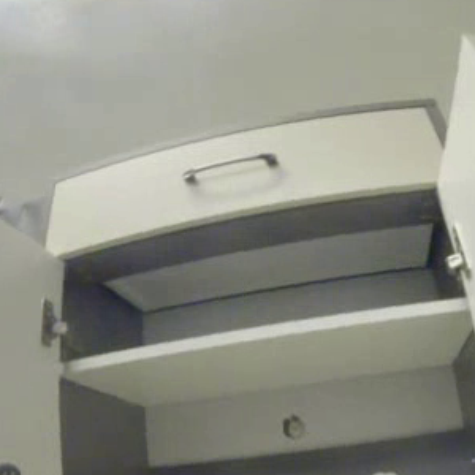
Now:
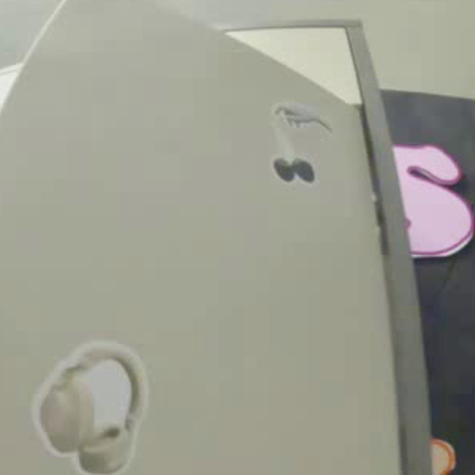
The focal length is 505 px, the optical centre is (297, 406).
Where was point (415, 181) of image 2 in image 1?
out of view
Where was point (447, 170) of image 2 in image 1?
out of view
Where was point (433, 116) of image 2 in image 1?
out of view
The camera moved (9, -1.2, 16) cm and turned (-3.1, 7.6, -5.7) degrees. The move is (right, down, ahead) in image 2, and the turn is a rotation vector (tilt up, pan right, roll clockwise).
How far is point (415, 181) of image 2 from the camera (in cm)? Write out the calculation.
Same point in image 1: out of view, so can't triangulate
Depth by eye ≈ 72.1 cm
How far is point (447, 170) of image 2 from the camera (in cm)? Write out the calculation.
Same point in image 1: out of view, so can't triangulate
Depth by eye ≈ 72.8 cm
